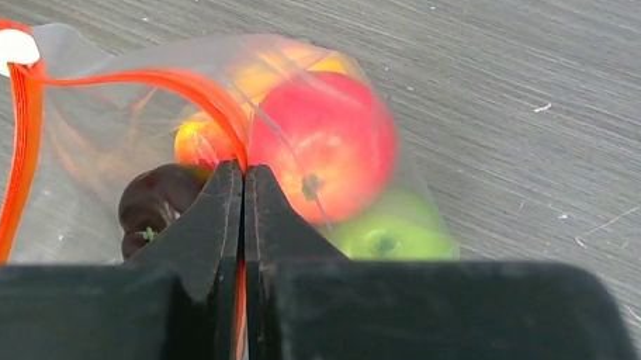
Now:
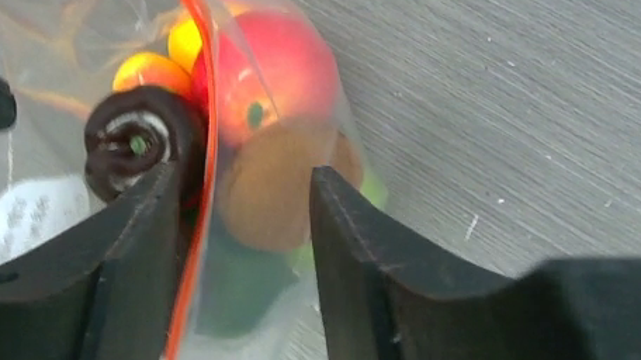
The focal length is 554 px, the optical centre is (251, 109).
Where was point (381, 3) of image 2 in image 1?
hidden
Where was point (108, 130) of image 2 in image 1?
moved
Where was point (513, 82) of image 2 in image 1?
[415, 105]
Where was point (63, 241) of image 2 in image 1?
on the gripper
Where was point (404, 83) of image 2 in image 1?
hidden
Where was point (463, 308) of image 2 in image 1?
on the gripper
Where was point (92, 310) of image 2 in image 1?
on the gripper
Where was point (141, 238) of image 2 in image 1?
on the gripper
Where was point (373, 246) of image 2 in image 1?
on the gripper
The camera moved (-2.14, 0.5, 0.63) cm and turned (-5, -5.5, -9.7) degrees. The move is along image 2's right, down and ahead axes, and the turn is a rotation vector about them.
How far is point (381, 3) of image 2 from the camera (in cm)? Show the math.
Same point in image 1: hidden, so can't triangulate
Estimated depth ≈ 38.9 cm
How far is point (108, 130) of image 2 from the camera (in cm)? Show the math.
Same point in image 1: it moved, so can't triangulate
Estimated depth ≈ 24.3 cm
